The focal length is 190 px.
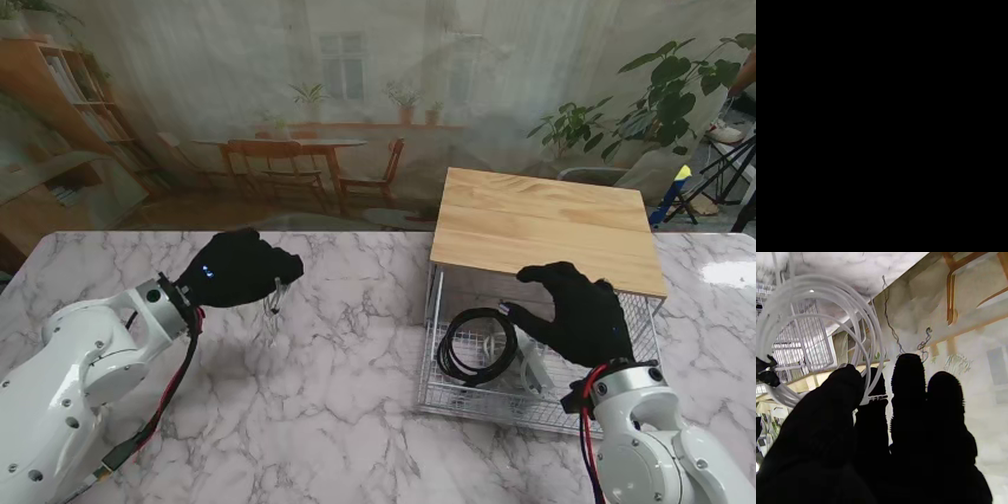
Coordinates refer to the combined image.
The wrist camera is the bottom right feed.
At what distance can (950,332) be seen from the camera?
1.971 ft

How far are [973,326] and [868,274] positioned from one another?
324 millimetres

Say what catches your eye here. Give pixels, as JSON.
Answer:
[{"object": "black tie", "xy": [764, 370]}]

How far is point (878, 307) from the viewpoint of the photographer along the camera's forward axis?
82.5cm

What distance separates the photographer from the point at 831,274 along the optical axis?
1.231ft

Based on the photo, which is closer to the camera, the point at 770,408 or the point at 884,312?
the point at 884,312

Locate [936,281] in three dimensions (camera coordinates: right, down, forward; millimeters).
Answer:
(171, -303, 627)

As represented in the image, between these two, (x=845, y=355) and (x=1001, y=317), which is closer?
(x=1001, y=317)

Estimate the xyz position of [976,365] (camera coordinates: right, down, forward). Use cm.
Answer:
(26.2, -3.5, 54.9)

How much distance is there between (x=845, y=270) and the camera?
379mm

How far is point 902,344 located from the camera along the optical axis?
2.436 ft

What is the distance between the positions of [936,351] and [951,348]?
0.053 meters

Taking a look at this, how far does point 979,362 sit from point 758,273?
1.774 ft

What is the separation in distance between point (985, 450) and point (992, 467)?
0.047 m

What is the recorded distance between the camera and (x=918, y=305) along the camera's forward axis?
2.225ft

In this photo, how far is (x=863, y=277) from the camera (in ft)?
1.383

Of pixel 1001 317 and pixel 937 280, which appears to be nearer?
pixel 1001 317

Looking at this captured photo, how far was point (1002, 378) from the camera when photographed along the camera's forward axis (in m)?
0.501
